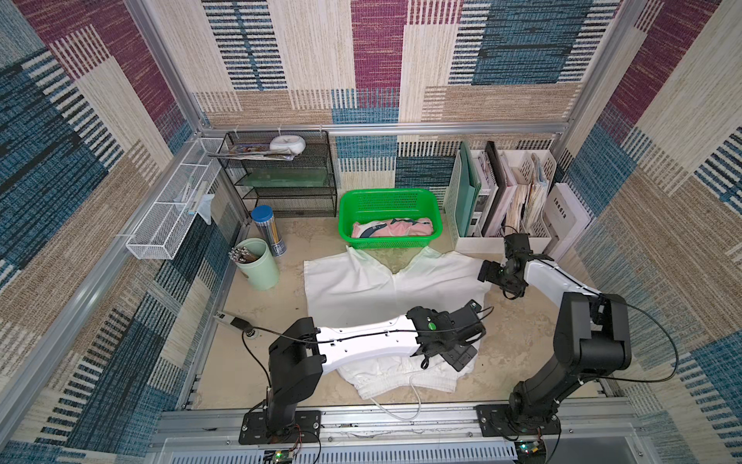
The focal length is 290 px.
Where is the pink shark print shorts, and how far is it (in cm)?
(399, 226), 106.8 cm
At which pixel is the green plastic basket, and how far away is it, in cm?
(396, 217), 110.3 cm
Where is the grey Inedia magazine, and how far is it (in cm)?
(565, 218), 95.8 cm
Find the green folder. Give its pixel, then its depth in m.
(468, 193), 0.884 m
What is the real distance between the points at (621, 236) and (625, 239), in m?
0.017
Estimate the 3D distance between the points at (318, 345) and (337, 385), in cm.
43.5
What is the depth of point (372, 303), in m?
0.951
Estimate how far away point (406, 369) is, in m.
0.819
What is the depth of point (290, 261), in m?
1.075
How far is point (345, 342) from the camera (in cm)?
47.1
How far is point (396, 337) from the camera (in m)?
0.508
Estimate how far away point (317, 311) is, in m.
0.937
